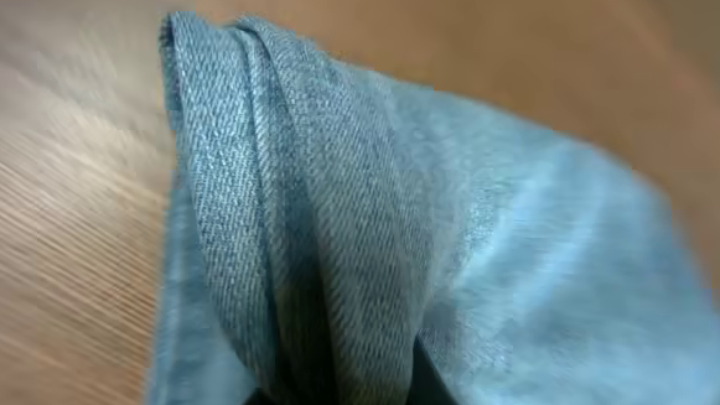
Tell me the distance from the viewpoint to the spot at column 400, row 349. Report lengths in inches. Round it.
Somewhere near 3 in.
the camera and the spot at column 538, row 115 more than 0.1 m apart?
yes
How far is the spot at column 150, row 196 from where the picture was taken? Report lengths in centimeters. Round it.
Roughly 16 cm from the viewpoint.
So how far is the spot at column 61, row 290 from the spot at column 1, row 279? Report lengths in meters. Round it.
roughly 0.02 m
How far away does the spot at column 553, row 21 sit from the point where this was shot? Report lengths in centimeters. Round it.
Around 24 cm.
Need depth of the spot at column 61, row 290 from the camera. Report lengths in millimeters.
Roughly 147 mm.
